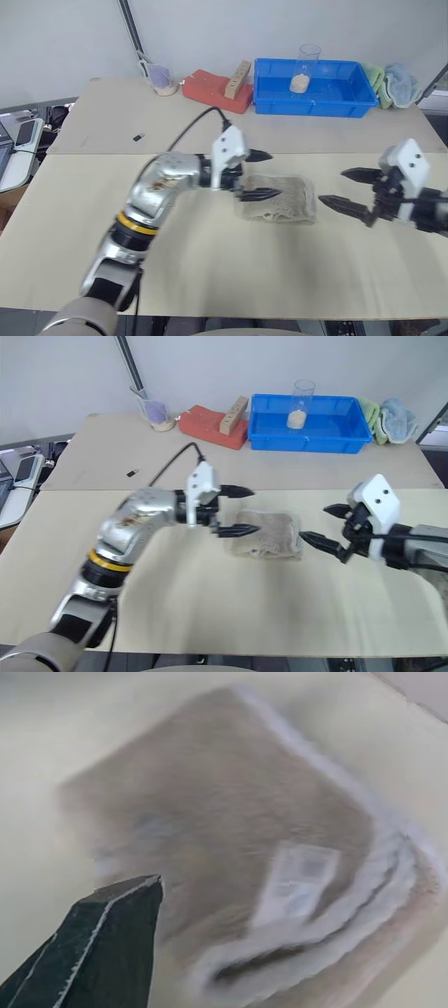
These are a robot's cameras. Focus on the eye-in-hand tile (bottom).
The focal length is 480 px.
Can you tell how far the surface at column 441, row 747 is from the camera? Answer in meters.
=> 0.256 m
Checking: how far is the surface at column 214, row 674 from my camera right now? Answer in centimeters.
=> 28.9 cm
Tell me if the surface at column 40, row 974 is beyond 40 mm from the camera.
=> yes
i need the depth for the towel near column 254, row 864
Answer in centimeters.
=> 22.1 cm
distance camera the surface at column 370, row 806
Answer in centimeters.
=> 23.4 cm
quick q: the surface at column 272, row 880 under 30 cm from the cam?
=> yes
